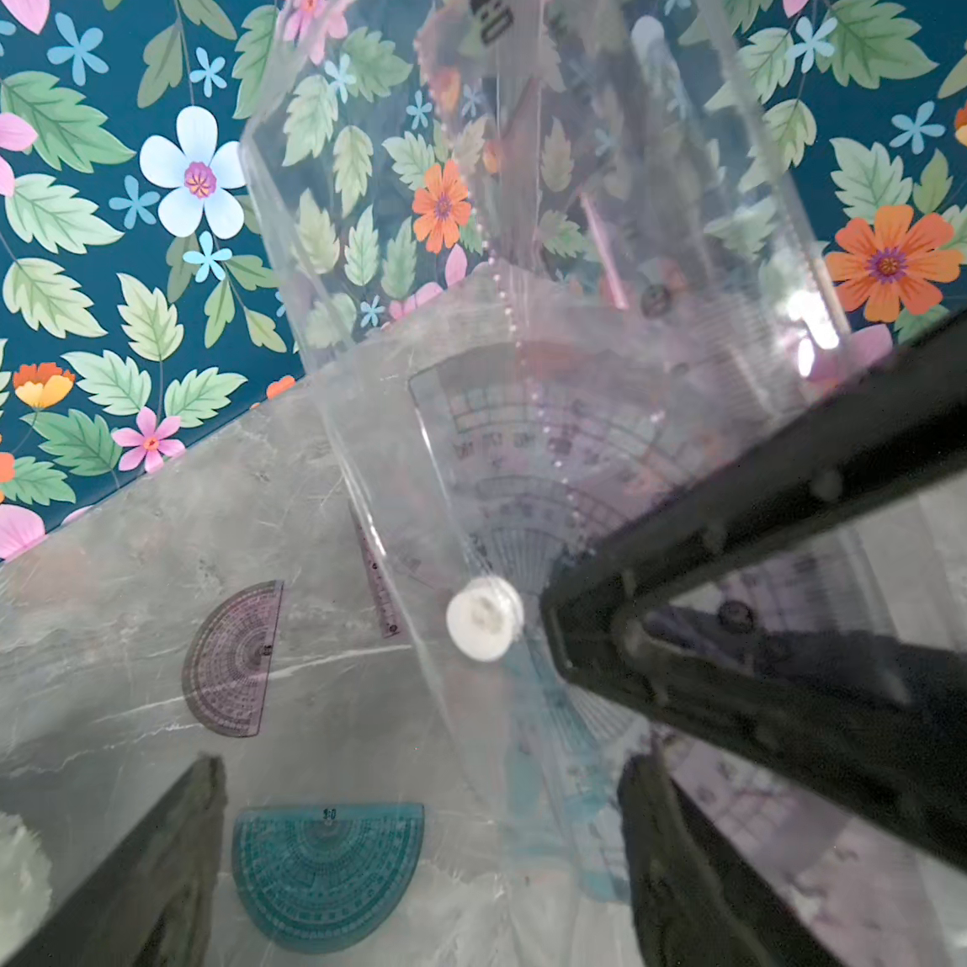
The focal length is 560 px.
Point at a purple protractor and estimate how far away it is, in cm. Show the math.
Pixel: (222, 674)
Edge pixels: (215, 731), (240, 591)
Size in pixels = √((240 − 215)² + (731 − 591)²) = 142 px
Real size ≈ 8.7 cm
Distance from the camera = focal length × real size ÷ size in pixels = 560 × 8.7 ÷ 142 = 34.3 cm
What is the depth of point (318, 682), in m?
0.346
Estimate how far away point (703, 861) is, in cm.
7.0
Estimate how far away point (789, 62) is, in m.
0.442
